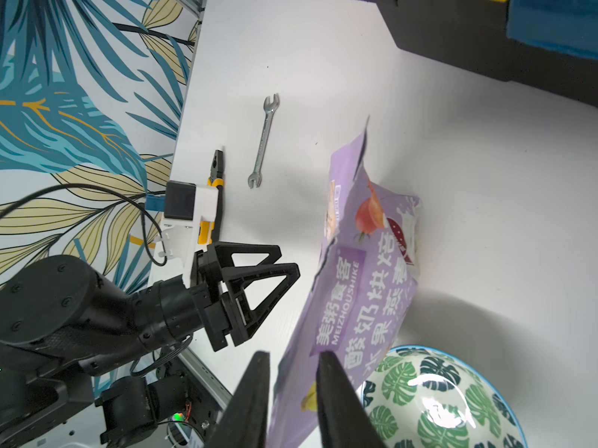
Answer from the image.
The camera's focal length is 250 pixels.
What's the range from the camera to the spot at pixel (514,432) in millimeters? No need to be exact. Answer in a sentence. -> I'd estimate 195 millimeters.
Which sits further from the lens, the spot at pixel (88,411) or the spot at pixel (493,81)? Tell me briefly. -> The spot at pixel (88,411), by depth.
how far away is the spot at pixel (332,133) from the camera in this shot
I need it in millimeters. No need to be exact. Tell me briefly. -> Roughly 356 millimeters from the viewpoint.
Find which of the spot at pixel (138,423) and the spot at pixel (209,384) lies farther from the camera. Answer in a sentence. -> My answer is the spot at pixel (209,384).
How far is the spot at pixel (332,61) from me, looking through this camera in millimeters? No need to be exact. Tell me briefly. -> About 365 millimeters from the camera.
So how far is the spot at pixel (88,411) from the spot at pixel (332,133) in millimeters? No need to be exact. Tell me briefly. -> About 511 millimeters.
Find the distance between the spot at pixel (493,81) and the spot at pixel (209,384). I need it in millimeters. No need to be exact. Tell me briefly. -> Straight line: 586 millimeters.
